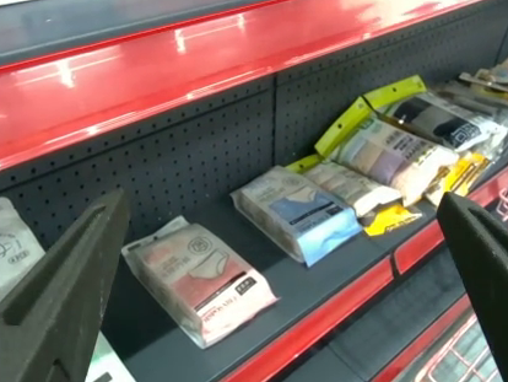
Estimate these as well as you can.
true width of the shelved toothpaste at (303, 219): 12.0 cm
